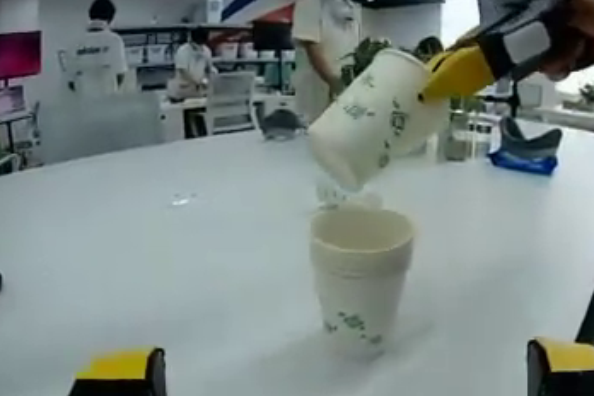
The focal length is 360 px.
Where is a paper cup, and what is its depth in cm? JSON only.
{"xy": [379, 120], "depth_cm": 22.0}
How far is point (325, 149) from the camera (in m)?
0.22
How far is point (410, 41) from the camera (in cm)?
616.6
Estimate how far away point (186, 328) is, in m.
0.28
